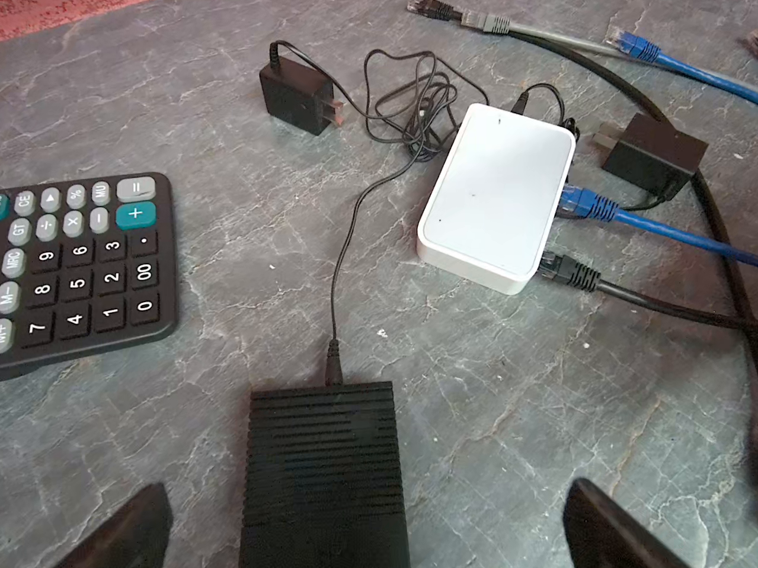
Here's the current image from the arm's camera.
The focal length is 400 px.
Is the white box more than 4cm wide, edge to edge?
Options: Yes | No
Yes
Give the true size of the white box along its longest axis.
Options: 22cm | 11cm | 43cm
11cm
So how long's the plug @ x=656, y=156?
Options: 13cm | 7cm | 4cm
7cm
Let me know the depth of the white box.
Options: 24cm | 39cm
24cm
